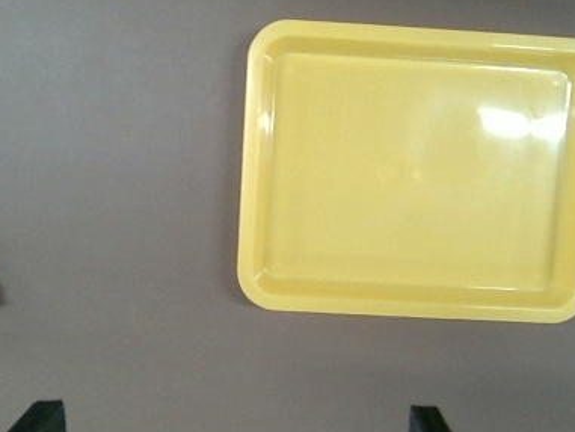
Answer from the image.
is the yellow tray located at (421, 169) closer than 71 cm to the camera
Yes

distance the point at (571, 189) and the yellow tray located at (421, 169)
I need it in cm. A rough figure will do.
roughly 14 cm

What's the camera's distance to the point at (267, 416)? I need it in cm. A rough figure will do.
Somewhere near 58 cm.

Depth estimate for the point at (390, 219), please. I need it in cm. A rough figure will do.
The point at (390, 219) sits about 56 cm away.

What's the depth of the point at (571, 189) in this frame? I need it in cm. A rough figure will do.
Depth: 56 cm.

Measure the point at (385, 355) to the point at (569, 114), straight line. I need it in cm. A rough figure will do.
Close to 29 cm.

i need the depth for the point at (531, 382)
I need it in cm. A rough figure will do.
The camera is 58 cm from the point at (531, 382).

